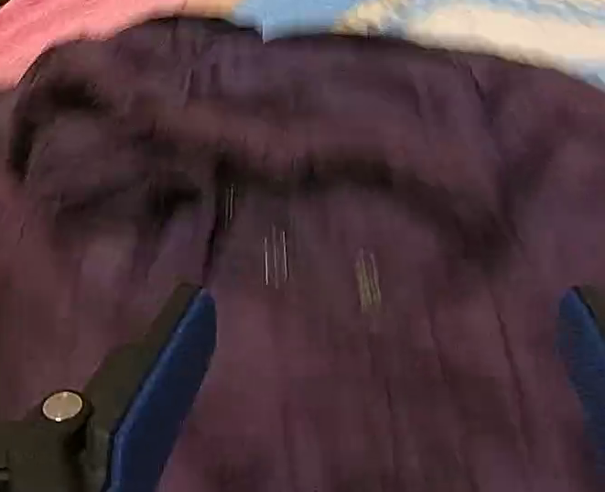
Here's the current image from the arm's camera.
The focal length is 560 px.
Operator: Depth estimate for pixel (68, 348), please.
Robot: Approx. 0.246 m.
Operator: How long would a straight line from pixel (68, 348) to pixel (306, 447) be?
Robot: Approx. 0.124 m.
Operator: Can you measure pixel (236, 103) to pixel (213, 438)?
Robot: Approx. 0.168 m.
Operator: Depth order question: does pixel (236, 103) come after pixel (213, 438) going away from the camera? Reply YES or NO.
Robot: YES.
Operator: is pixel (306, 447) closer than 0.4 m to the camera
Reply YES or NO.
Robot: YES.
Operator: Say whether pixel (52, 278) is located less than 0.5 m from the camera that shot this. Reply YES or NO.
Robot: YES.
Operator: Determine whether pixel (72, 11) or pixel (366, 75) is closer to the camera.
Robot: Pixel (366, 75).
